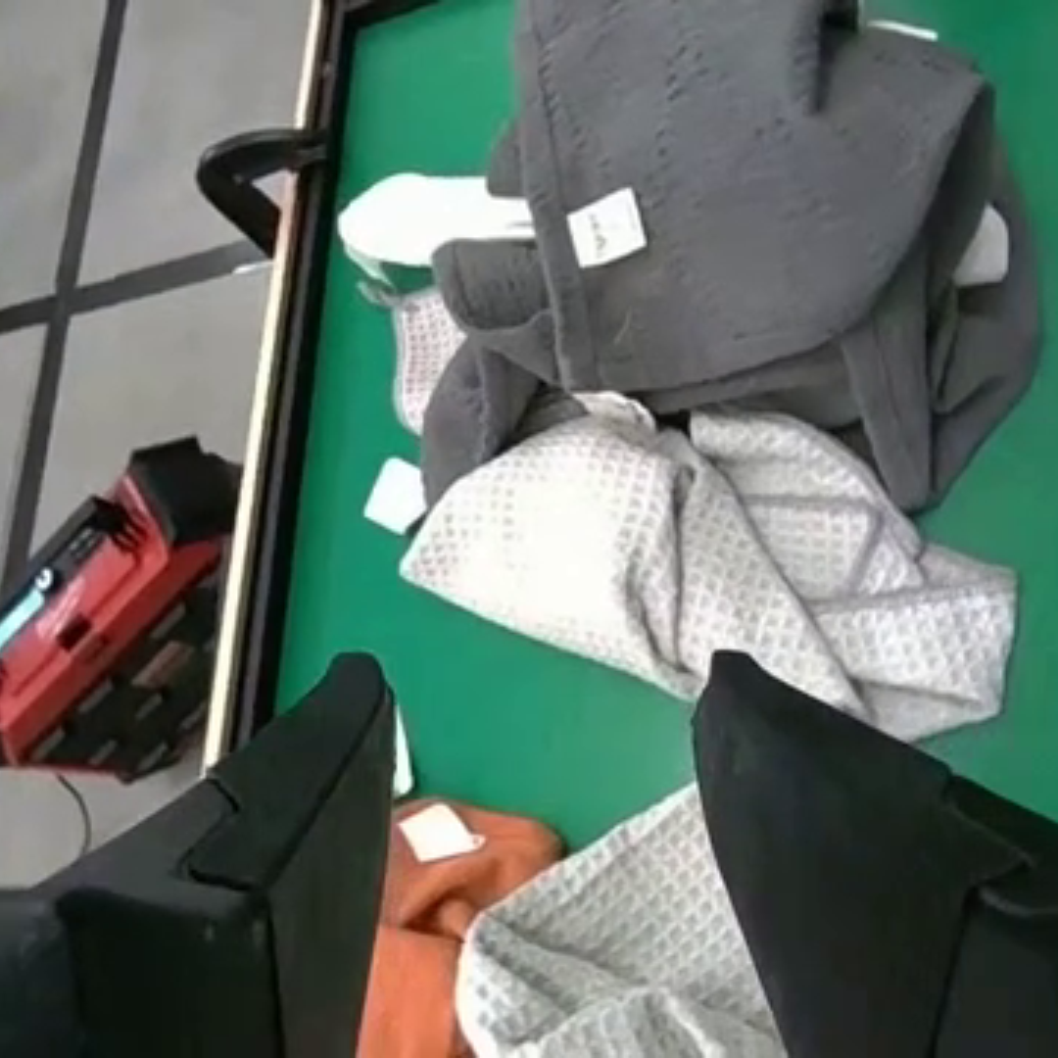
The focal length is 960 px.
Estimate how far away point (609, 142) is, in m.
0.391
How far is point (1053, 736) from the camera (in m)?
0.348
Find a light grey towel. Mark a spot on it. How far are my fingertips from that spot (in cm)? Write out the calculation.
Where the fingertips would meet: at (541, 704), depth ≈ 11.0 cm
Light grey towel: at (683, 530), depth ≈ 39.8 cm
Forward = object depth - fingertip depth = 39.8 - 11.0 = 28.8 cm
Right of the fingertips ≈ 8.6 cm
Down from the fingertips ≈ -2.2 cm
Straight-line distance = √(forward² + right² + down²) = √(28.8² + 8.6² + (-2.2)²) = 30.1 cm
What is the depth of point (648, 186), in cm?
38.4
